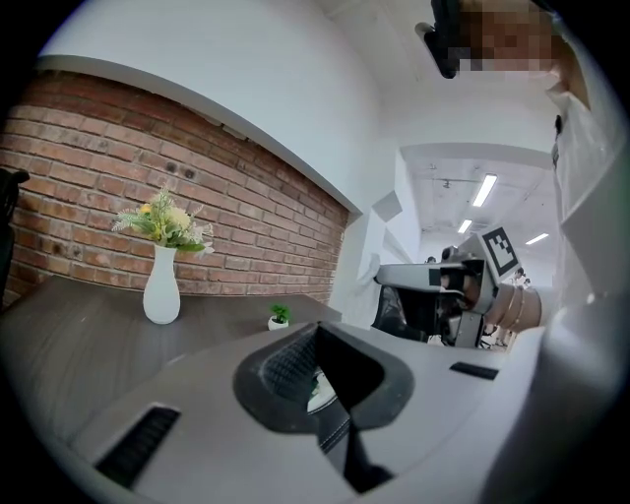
Distance (point (232,240), point (239,263)) (inches) = 4.1
distant one of point (434,226), point (441,208) = point (434,226)
measured distance point (302,277) to point (441,208) (inches) = 176.0
point (256,320) depth from viewpoint (inches) = 18.4
Euclidean point (256,320)–point (434,226) (inches) = 225.9
